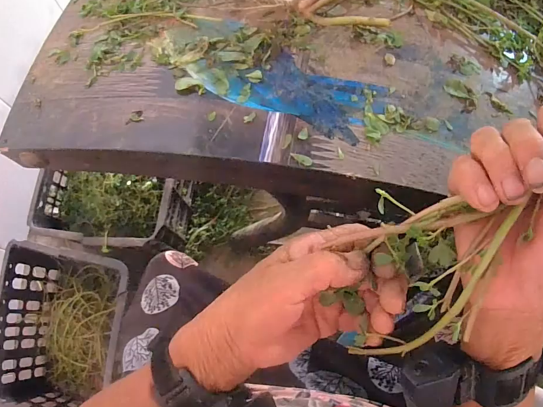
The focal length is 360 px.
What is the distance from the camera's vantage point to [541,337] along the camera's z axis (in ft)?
0.538

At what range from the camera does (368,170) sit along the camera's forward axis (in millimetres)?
219

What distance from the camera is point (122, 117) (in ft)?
0.781

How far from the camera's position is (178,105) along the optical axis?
239 mm

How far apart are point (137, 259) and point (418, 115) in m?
0.708

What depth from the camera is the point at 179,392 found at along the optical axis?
0.206 meters

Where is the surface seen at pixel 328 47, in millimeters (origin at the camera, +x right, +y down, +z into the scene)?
(42, -117, 250)

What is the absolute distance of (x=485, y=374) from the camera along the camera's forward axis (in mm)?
175

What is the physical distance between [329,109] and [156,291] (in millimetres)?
369

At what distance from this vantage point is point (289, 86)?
23.9 cm

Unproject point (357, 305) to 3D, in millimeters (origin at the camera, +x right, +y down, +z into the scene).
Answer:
(57, 66, 229)

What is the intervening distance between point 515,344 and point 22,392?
3.552 feet

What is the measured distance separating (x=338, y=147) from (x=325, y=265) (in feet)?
0.248

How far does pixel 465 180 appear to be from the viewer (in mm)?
156

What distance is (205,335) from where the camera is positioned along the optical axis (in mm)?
210

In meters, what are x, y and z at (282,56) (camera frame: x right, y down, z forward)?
(0.008, -0.107, 0.247)
